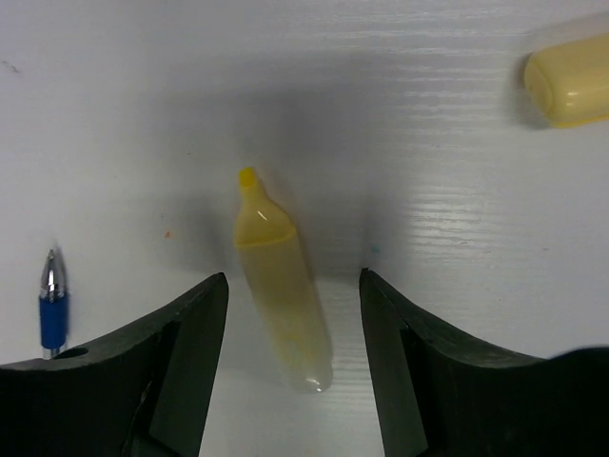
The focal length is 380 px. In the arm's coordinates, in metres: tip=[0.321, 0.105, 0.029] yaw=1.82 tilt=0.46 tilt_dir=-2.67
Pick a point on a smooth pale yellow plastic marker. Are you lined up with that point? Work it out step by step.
Smooth pale yellow plastic marker: at (267, 243)
Going straight down, the gripper lands at: (293, 279)
Offset right in the picture ≈ -0.007 m
Offset up in the picture ≈ 0.020 m
Picture right, in the arm's axes = (cos(yaw), sin(yaw)) = (cos(1.82), sin(1.82)) = (-0.247, 0.969)
Picture up, in the arm's axes = (-sin(yaw), cos(yaw)) = (-0.969, -0.247)
Move = offset right · picture right + offset up · picture up = -0.007 · (-0.247, 0.969) + 0.020 · (-0.969, -0.247) = (-0.018, -0.012) m
New position = tip + move = (0.321, 0.105) + (-0.018, -0.012) = (0.303, 0.093) m
Distance to move = √((-0.018)² + (-0.012)²) = 0.022 m
Lined up (within 0.02 m)? 0.022 ≥ 0.02, so no
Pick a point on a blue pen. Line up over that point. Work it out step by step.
Blue pen: at (53, 288)
Going straight down, the gripper lands at: (293, 279)
Offset right in the picture ≈ -0.105 m
Offset up in the picture ≈ -0.010 m
Picture right, in the arm's axes = (cos(yaw), sin(yaw)) = (cos(1.82), sin(1.82)) = (-0.247, 0.969)
Picture up, in the arm's axes = (-sin(yaw), cos(yaw)) = (-0.969, -0.247)
Move = offset right · picture right + offset up · picture up = -0.105 · (-0.247, 0.969) + (-0.010) · (-0.969, -0.247) = (0.036, -0.099) m
New position = tip + move = (0.321, 0.105) + (0.036, -0.099) = (0.357, 0.006) m
Distance to move = √(0.036² + (-0.099)²) = 0.105 m
Lined up already (within 0.02 m)? 0.105 ≥ 0.02, so no
